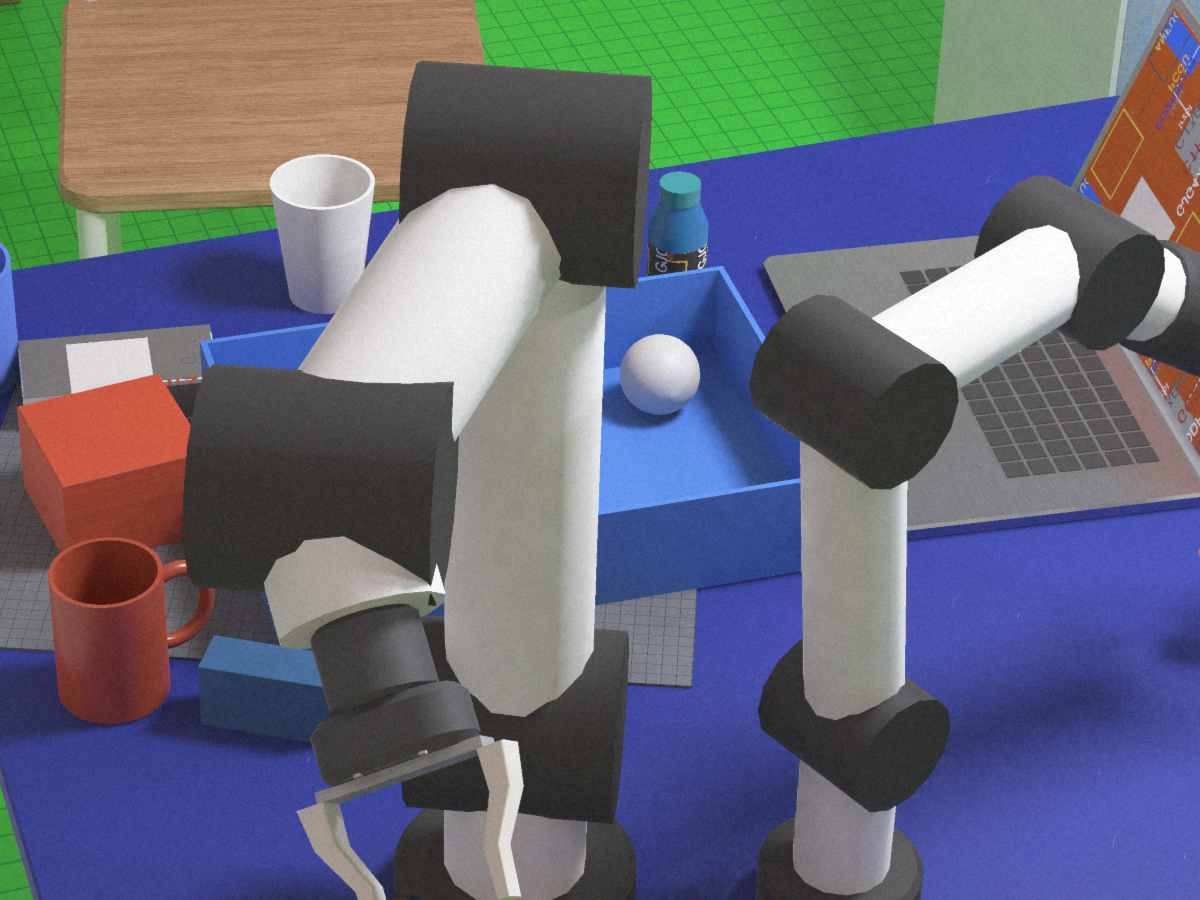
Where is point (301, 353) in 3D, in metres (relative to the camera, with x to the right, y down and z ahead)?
(-0.208, -0.067, 2.336)

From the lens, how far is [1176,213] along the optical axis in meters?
2.42

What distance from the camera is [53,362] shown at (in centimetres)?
236.6

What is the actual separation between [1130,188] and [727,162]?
0.35 metres

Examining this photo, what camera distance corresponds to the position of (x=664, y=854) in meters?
2.02

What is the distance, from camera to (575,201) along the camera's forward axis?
165.6 cm

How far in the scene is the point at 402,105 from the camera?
11.224 ft

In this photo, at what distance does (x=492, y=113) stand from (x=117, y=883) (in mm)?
582

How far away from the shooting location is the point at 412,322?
1620mm

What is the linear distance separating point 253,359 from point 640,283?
28.1 cm

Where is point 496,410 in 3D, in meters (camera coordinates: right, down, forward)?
(-0.054, -0.021, 1.740)

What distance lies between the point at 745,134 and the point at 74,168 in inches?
47.84

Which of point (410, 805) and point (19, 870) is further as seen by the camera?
point (19, 870)

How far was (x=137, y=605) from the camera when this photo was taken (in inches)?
80.84

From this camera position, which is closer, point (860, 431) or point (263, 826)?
point (860, 431)

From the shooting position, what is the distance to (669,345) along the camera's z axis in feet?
7.71

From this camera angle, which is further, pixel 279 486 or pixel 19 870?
pixel 19 870
